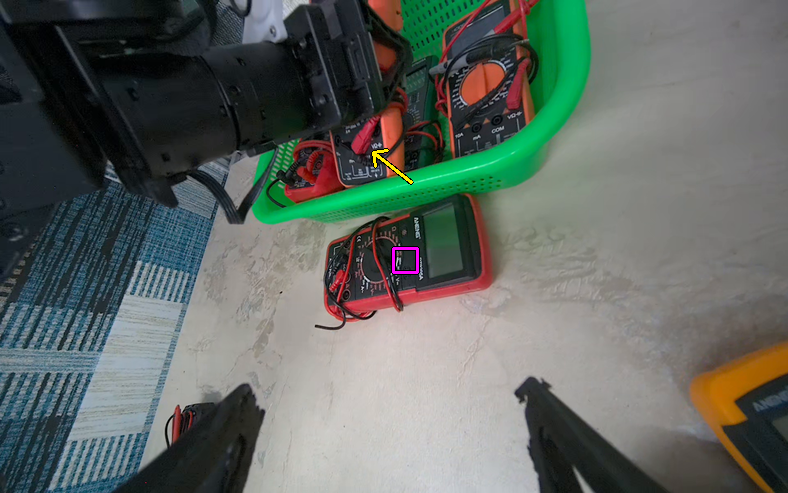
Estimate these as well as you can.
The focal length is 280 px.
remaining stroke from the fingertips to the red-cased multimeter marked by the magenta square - 18 centimetres.
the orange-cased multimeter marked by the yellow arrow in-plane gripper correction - 2 centimetres to the left and 5 centimetres up.
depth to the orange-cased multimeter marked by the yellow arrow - 25 centimetres.
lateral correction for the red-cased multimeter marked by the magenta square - Right.
